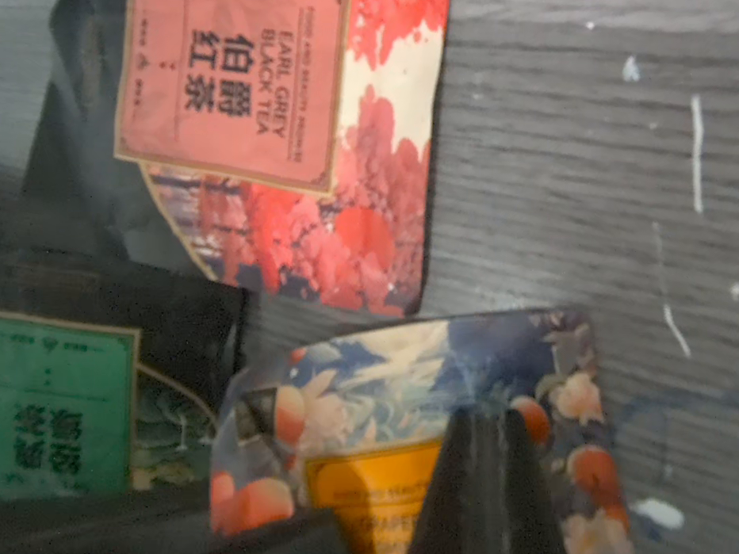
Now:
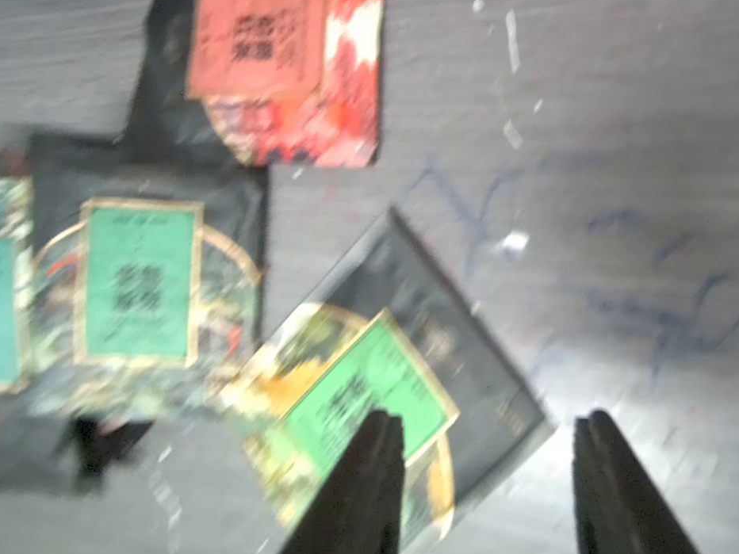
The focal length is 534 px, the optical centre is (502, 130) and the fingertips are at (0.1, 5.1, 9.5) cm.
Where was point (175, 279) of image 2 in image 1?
[103, 432]
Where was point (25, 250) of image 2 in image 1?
out of view
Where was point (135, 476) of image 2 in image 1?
out of view
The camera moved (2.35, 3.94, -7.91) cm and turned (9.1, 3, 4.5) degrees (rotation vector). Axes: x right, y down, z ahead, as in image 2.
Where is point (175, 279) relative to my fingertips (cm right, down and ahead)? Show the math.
Same point in image 1: (103, 432)
Lens distortion: small
With the camera's turn undone = (103, 432) rotated by (-9.1, -3, -4.5) degrees = (37, 612)
Shift in y = 612 - 279 = 333 px
Pixels from centre = 612 - 130 = 482 px
Depth = (focal length * move down - pixels from centre * move ahead) / shift = (534 * 3.94 - 482 * (-7.91)) / 333 = (2103.96 - (-3812.62)) / 333 = 5916.58 / 333 = 17.8 cm
Right of the camera ≈ -10.9 cm
Down from the camera ≈ 4.6 cm
Offset = (right, down, depth) - fingertips = (-10.9, 4.6, 17.8) - (0.1, 5.1, 9.5) = (-11.0, -0.5, 8.3) cm
Between the fingers? no
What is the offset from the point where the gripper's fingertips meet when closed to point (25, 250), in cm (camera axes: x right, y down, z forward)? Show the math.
Same point in image 1: out of view, so can't triangulate
Estimated depth ≈ 17.9 cm
Right of the camera ≈ -16.0 cm
Down from the camera ≈ 3.8 cm
Offset = (right, down, depth) - fingertips = (-16.0, 3.8, 17.9) - (0.1, 5.1, 9.5) = (-16.1, -1.3, 8.4) cm
Between the fingers? no
